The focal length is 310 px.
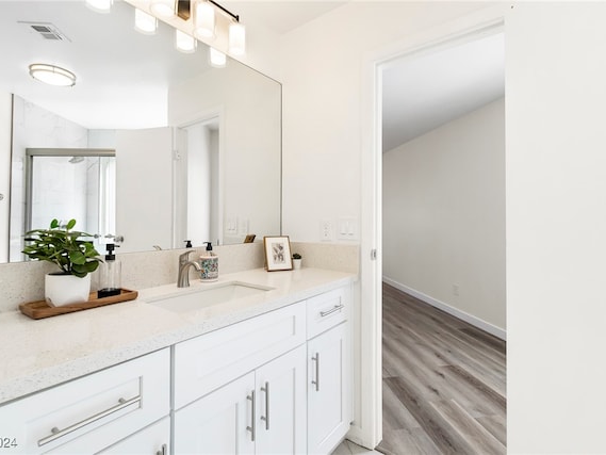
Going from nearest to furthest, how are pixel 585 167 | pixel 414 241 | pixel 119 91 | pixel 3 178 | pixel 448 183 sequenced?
pixel 585 167 < pixel 3 178 < pixel 119 91 < pixel 448 183 < pixel 414 241

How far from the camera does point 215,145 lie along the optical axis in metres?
1.64

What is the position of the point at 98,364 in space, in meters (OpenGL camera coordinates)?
(-0.43, -0.29, -0.64)

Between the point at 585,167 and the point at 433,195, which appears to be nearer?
the point at 585,167

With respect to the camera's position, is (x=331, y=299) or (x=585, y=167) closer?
(x=585, y=167)

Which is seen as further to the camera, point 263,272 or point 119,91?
point 263,272

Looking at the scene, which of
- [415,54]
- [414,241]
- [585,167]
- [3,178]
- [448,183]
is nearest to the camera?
[585,167]

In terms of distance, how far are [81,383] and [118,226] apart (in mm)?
722

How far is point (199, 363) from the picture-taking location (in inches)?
33.4

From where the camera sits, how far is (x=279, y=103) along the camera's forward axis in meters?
1.97

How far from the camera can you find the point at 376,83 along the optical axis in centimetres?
158

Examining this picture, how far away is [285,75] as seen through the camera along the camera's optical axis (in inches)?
77.4

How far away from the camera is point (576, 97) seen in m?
0.44

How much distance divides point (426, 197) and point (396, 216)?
93cm

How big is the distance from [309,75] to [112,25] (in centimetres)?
102

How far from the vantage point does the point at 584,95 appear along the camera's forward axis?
433 mm

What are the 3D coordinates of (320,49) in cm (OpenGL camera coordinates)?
(10, 103, -180)

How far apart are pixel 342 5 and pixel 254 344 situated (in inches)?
70.1

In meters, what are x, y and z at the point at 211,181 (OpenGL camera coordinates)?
(-0.49, 0.24, -1.64)

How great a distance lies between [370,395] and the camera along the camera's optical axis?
1561 mm

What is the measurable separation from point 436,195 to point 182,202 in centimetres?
356

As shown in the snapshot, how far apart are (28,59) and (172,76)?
0.54 meters

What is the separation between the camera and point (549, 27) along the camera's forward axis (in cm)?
50
